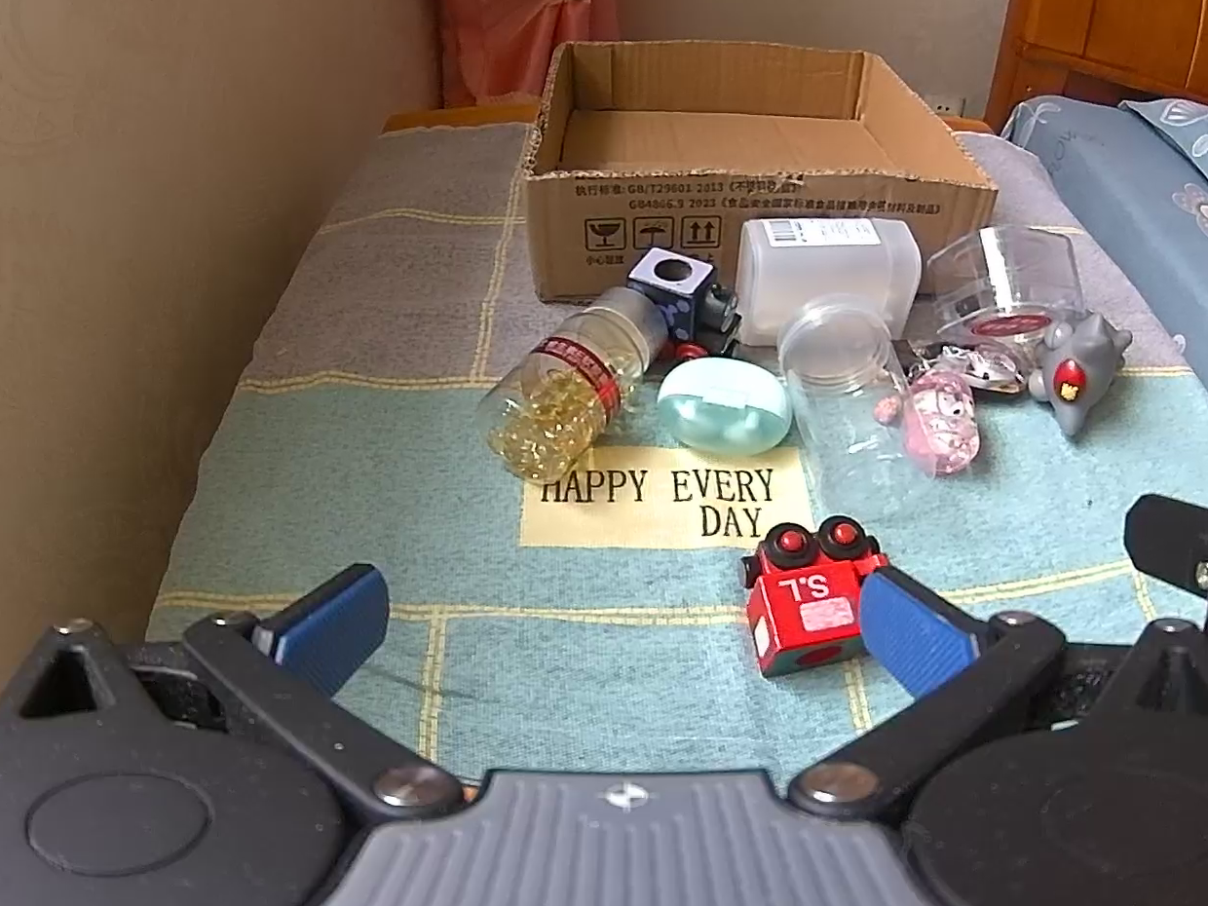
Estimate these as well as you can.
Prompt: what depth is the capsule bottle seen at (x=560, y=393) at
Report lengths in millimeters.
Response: 290

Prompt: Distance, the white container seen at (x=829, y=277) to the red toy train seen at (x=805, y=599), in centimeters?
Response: 15.9

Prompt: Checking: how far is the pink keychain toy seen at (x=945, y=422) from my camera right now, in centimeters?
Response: 29.5

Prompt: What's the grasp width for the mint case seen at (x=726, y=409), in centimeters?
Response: 5.9

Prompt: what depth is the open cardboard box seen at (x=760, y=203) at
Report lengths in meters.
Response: 0.347

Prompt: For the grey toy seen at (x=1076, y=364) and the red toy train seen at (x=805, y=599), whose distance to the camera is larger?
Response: grey toy

